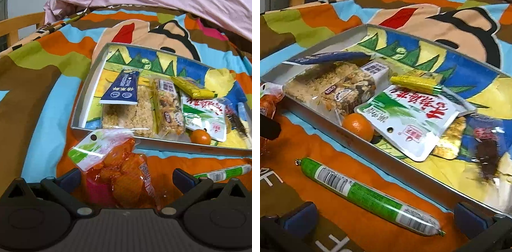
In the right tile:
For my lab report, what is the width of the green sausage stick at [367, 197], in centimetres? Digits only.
1.8

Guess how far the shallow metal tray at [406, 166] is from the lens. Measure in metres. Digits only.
0.172

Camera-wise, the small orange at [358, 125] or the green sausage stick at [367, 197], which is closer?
green sausage stick

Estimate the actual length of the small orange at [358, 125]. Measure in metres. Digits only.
0.034

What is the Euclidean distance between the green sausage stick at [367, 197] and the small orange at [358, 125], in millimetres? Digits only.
71

